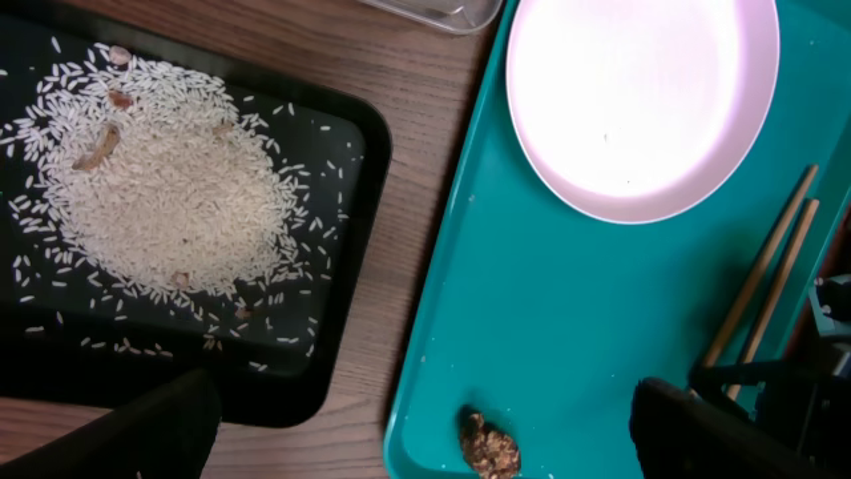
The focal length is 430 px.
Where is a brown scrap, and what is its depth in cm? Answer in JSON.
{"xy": [89, 161], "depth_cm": 22.5}
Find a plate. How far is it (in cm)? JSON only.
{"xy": [642, 77], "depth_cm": 28.0}
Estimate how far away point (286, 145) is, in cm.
24.5
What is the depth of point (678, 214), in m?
0.311
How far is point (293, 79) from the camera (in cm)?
23.0
